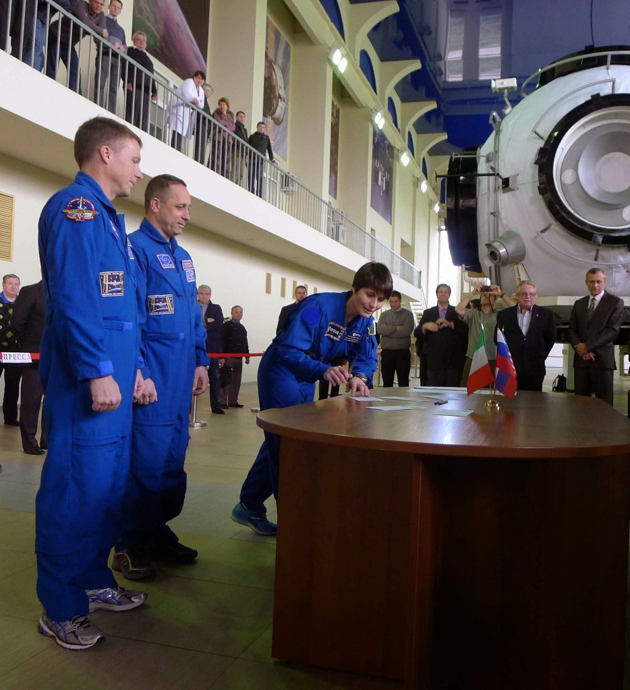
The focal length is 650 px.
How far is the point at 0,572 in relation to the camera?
9.18 ft

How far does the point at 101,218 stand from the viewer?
2.20 metres

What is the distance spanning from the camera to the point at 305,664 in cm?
212

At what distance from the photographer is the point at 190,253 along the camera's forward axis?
42.7 ft

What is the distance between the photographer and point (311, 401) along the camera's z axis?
295cm

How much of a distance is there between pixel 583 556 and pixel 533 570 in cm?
16

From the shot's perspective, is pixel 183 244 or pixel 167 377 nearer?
pixel 167 377

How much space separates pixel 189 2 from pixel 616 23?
10785mm

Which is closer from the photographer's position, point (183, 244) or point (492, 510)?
point (492, 510)

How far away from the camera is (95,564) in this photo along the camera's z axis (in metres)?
2.33

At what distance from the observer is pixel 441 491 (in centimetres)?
204

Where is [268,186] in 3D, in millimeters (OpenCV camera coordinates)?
(-1038, -3517, 14406)

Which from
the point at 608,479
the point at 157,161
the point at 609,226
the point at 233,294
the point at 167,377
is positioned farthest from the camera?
the point at 233,294

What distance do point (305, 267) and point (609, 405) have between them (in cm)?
1718

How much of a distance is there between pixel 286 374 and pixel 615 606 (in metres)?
1.64

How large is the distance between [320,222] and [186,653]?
675 inches

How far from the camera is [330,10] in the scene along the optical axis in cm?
1847

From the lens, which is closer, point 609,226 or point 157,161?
point 609,226

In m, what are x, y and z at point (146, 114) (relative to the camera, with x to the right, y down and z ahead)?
(-2.62, -3.60, 10.15)

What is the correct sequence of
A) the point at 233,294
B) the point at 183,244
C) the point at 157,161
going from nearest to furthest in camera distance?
the point at 157,161 → the point at 183,244 → the point at 233,294

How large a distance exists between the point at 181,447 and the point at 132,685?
118cm

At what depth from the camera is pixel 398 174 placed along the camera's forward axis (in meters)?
28.5

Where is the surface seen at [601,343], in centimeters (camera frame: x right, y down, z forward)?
(242, -1, 551)
